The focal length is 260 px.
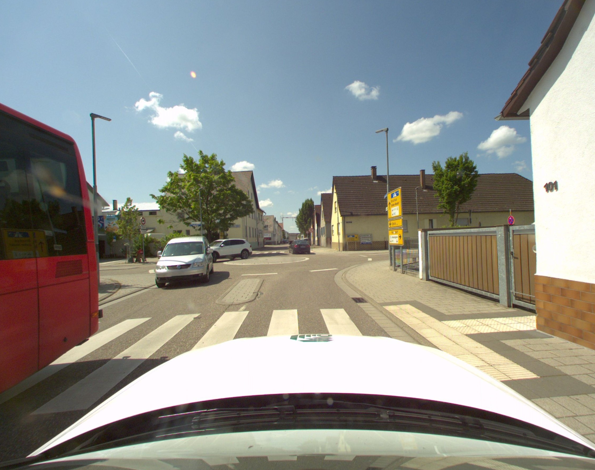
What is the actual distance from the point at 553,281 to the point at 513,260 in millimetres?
1546

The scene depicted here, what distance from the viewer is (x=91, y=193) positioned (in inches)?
138

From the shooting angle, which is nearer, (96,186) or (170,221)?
(96,186)

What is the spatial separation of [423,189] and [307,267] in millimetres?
23595

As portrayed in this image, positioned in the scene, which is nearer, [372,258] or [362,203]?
[372,258]

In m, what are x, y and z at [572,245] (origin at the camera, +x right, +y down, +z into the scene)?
(3.63, 0.14, 3.23)

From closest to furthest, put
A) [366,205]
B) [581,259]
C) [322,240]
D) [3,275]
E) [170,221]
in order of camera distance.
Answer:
[3,275]
[581,259]
[366,205]
[170,221]
[322,240]

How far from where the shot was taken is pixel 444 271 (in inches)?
286

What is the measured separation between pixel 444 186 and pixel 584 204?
924 inches

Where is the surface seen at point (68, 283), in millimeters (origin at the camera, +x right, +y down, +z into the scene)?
(-2606, 552, 3047)

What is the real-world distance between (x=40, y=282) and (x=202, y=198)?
1005 inches

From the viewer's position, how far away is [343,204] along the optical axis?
93.1 feet

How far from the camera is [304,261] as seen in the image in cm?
1611

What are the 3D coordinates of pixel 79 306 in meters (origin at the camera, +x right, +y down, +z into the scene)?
(-2.61, 0.85, 3.19)

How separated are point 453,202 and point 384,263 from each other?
16049 millimetres

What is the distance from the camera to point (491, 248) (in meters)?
5.43

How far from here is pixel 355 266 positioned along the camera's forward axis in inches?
508

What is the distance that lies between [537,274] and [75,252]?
20.6ft

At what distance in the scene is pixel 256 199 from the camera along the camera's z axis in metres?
50.2

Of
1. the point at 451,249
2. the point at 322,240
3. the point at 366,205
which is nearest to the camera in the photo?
the point at 451,249

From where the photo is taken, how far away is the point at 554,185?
3443mm

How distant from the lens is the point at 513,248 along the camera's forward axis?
4.84 metres

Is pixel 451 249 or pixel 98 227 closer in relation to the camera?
pixel 98 227
